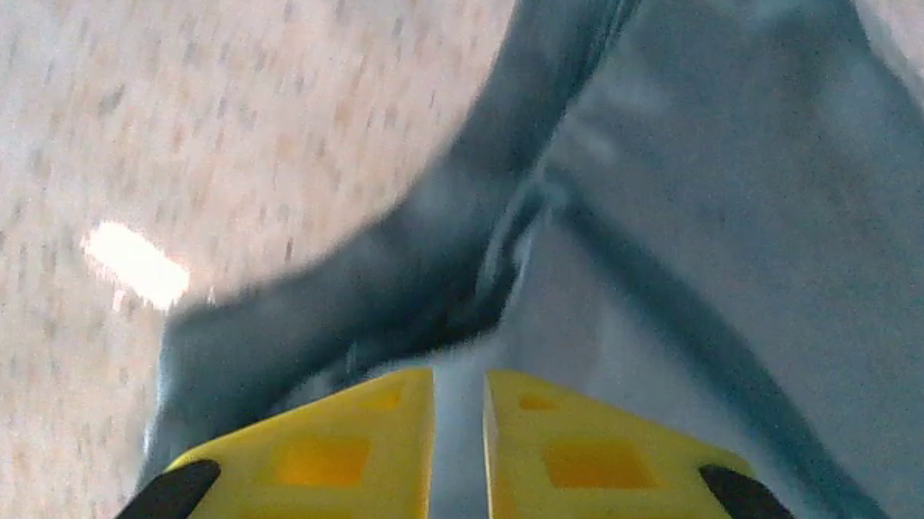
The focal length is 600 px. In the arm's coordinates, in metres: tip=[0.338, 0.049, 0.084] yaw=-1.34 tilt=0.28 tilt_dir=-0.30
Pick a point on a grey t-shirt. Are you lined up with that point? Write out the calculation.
Grey t-shirt: at (729, 195)
Spot straight below the gripper: (420, 239)
Gap right in the image: about 0.089 m
Gap up in the image: about 0.010 m
Image right, in the arm's axes = (cos(yaw), sin(yaw)) = (cos(-1.34), sin(-1.34)) = (0.229, -0.973)
Image up, in the arm's axes = (-sin(yaw), cos(yaw)) = (0.973, 0.229)
Move = gap right * image right + gap up * image up = 0.089 * (0.229, -0.973) + 0.010 * (0.973, 0.229) = (0.030, -0.084) m
Target = tip + move = (0.338, 0.049) + (0.030, -0.084) = (0.368, -0.035) m
Distance to move = sqrt(0.030^2 + (-0.084)^2) = 0.089 m
Lined up (within 0.02 m)? 0.089 >= 0.02, so no
